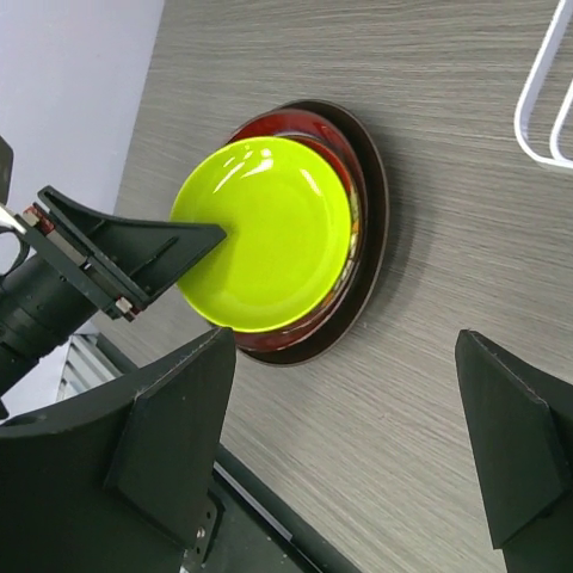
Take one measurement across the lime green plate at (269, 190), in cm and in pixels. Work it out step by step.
True size ≈ 14.7 cm
Edges: (252, 139), (273, 329)
Apparent size = sqrt((273 - 252)^2 + (329 - 139)^2) = 191 px
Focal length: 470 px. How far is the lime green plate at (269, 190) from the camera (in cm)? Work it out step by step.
Depth = focal length * true size / apparent size = 470 * 14.7 / 191 = 36.2 cm
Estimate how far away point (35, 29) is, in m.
0.536
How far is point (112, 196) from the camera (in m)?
0.651
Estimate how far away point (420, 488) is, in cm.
32.4
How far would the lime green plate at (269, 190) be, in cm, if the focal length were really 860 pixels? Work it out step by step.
Depth = focal length * true size / apparent size = 860 * 14.7 / 191 = 66.2 cm
